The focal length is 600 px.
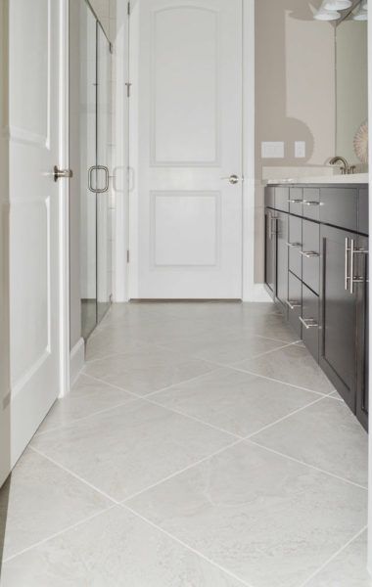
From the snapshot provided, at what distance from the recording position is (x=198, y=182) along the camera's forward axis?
4.41 meters

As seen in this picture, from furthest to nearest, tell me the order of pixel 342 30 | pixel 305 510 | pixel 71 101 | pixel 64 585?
pixel 342 30 → pixel 71 101 → pixel 305 510 → pixel 64 585

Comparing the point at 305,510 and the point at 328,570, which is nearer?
the point at 328,570

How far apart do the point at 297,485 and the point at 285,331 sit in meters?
1.92

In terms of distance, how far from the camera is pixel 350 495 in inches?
59.6

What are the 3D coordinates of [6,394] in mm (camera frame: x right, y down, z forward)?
(-479, 270, 1607)

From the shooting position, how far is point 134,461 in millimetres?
1730

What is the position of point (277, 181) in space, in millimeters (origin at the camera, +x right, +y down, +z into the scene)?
(563, -690, 3711)

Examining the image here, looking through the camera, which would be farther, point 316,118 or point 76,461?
point 316,118

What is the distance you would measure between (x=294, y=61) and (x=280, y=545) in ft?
12.4

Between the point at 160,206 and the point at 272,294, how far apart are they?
3.72ft

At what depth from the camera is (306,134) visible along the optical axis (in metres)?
4.36

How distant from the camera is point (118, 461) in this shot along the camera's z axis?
1.73m

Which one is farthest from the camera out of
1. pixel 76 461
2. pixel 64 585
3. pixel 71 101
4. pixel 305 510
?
pixel 71 101

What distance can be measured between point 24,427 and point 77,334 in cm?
86

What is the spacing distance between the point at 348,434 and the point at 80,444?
33.2 inches

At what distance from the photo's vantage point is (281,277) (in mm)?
3496

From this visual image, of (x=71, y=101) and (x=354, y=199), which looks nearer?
(x=354, y=199)

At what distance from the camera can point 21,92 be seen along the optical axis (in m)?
1.69

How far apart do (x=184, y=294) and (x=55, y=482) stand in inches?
116

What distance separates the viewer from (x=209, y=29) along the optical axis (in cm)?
434

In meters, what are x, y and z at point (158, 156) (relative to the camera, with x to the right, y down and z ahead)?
(-0.20, -1.00, 4.40)

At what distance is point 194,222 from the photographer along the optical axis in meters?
4.45
